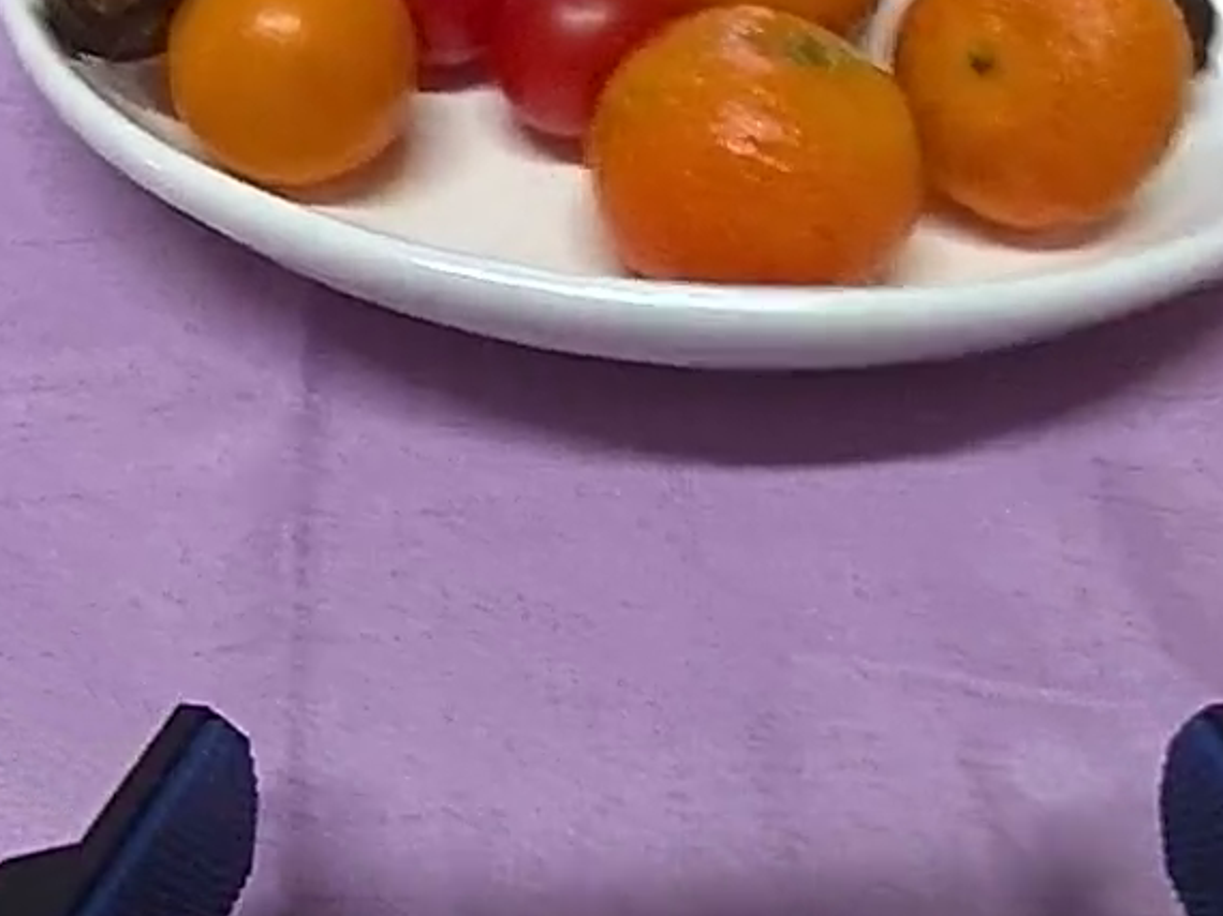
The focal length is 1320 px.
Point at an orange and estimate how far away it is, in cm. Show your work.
Position in the image: (752, 153)
Edges: (586, 145), (917, 145)
Size in pixels = 917 - 586 = 331 px
Physical size ≈ 4.2 cm
Distance = focal length × physical size / size in pixels = 1320 × 4.2 / 331 = 16.7 cm
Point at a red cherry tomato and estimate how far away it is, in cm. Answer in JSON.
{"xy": [586, 9], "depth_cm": 18.5}
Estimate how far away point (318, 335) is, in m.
0.180
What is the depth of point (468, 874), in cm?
13.4
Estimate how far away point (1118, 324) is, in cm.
19.4
